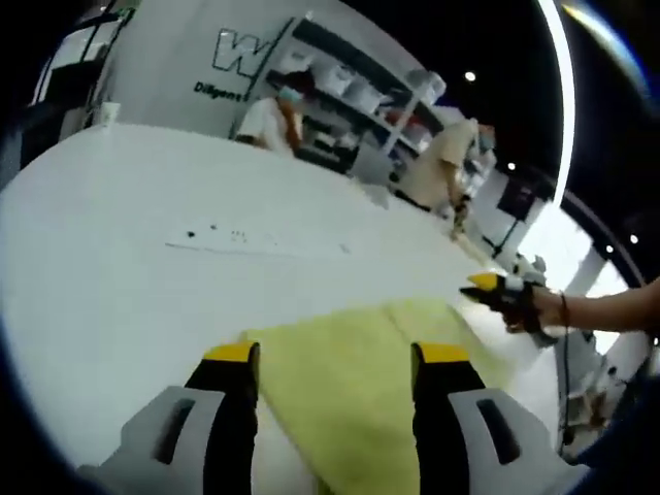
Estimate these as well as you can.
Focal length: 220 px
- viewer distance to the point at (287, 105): 1.134 metres.
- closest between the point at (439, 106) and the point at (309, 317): The point at (309, 317).
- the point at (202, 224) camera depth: 0.238 metres.
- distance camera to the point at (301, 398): 0.129 metres.
